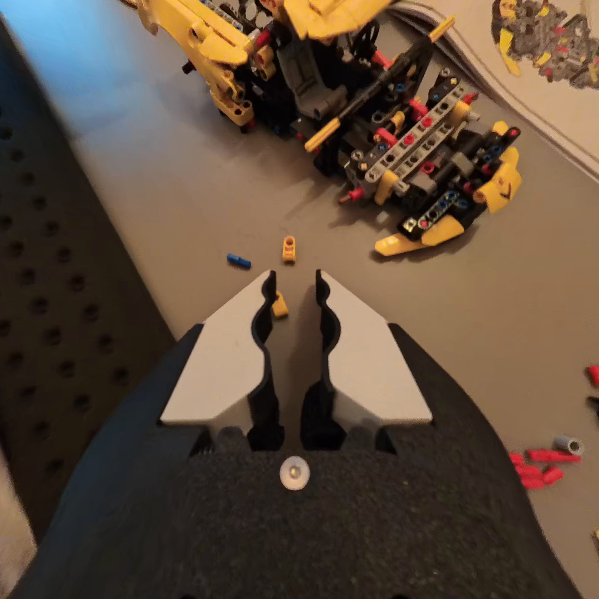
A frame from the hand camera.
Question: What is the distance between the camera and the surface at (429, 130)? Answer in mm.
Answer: In this image, the depth of the surface at (429, 130) is roughly 149 mm.

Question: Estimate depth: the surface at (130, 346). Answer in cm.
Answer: Seen from the camera, the surface at (130, 346) lies at a depth of 14.2 cm.

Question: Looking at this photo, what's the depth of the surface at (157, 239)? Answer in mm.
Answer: The depth of the surface at (157, 239) is 175 mm.

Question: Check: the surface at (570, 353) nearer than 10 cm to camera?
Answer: no

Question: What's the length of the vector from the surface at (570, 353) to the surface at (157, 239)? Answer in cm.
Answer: Between the surface at (570, 353) and the surface at (157, 239), the distance is 26.7 cm.

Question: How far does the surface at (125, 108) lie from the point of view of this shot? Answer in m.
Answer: The surface at (125, 108) lies at roughly 0.199 m from the camera.

